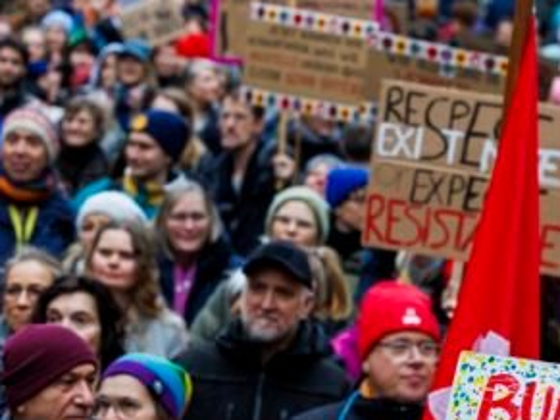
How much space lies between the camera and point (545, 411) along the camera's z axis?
9.26 m

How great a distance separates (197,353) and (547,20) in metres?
40.1

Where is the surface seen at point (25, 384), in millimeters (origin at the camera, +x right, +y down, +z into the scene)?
(-582, 399, 10723)

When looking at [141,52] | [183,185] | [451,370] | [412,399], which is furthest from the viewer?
[141,52]

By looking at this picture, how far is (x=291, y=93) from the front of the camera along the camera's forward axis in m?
22.7

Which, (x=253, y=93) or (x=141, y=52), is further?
(x=141, y=52)

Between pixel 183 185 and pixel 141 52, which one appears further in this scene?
pixel 141 52

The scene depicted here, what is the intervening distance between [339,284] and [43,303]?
9.49 feet

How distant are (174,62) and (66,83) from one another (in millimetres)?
1849

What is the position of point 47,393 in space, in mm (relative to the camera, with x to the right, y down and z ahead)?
(-534, 421, 10723)

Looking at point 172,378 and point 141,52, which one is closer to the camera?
point 172,378

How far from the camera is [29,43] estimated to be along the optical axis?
29.2 meters

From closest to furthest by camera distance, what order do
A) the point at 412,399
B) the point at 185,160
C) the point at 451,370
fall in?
the point at 451,370
the point at 412,399
the point at 185,160

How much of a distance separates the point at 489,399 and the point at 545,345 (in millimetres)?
6384

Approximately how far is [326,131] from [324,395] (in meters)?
10.9

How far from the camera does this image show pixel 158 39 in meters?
31.3

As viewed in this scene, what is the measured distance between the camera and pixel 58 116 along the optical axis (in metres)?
23.3

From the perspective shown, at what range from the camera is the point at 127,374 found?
11547mm

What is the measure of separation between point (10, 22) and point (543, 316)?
48.2 feet

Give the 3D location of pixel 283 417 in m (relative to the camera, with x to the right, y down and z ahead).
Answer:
(0.01, 0.63, 14.26)

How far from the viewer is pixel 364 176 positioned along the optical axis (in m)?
19.0

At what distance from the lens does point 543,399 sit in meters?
9.26

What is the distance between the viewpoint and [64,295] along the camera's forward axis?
13.3 meters
